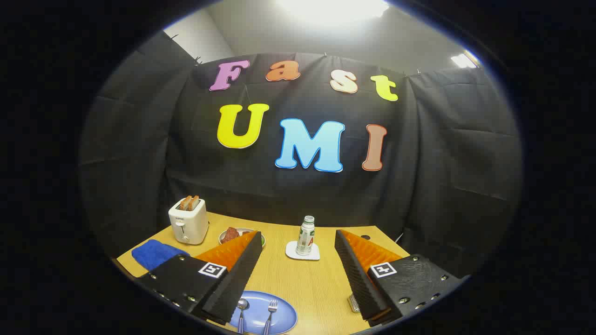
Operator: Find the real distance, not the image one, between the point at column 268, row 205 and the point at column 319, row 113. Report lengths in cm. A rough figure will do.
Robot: Approx. 46 centimetres.
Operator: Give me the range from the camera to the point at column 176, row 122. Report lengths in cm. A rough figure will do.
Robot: Approx. 53 centimetres.
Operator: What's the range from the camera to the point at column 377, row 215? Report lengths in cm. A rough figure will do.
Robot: Approx. 60 centimetres.
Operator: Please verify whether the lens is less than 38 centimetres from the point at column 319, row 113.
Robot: No.
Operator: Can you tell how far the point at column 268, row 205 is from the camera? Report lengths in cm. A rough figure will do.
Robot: Approx. 58 centimetres.
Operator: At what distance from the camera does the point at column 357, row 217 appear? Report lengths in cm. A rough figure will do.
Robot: Approx. 59 centimetres.
